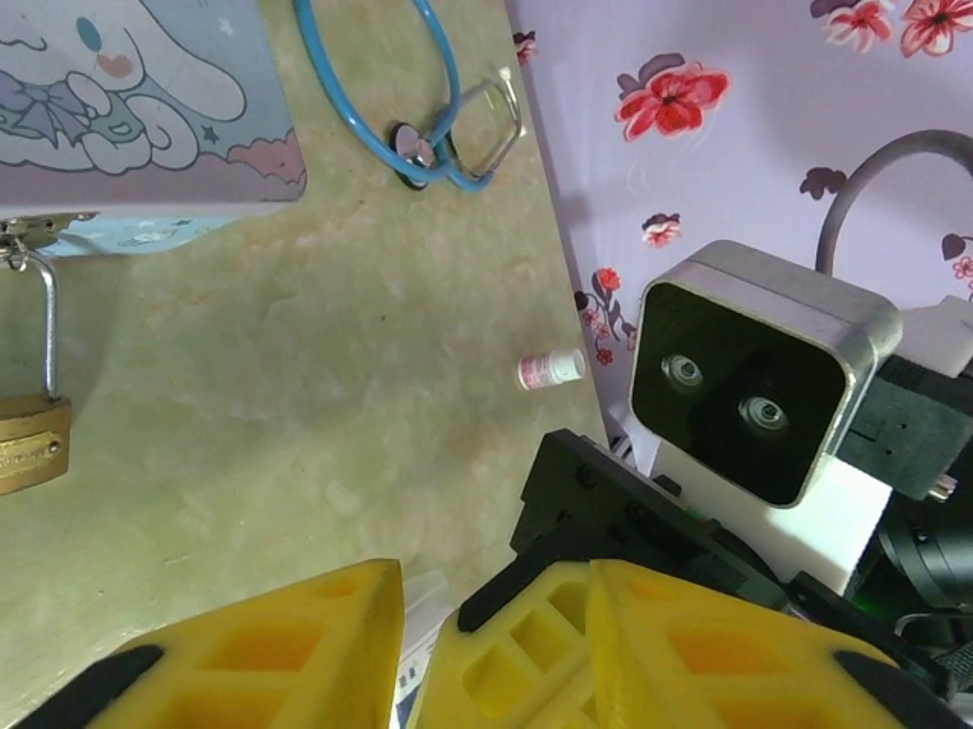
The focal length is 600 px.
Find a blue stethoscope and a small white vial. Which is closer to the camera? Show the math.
Blue stethoscope: at (412, 146), depth: about 40.7 cm
Small white vial: at (551, 369), depth: about 48.8 cm
Depths: 40.7 < 48.8
Answer: blue stethoscope
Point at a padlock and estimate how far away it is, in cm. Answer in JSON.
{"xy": [28, 441], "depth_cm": 17.4}
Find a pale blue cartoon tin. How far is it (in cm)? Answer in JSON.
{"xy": [139, 123], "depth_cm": 16.2}
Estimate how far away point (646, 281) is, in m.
0.699
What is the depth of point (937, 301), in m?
0.580
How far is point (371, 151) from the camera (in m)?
0.379
